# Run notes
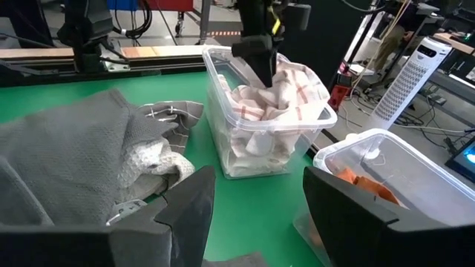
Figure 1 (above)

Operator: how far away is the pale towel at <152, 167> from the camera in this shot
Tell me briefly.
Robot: Maybe 0.30 m.
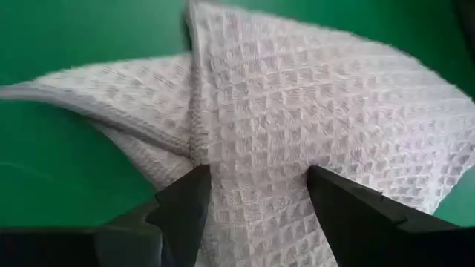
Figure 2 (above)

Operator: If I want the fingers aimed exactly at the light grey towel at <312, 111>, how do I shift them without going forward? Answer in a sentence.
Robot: I'd say 0.02 m right and 0.03 m up.
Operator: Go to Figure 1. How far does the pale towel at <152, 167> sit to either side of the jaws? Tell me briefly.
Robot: 0.12 m left, approximately.
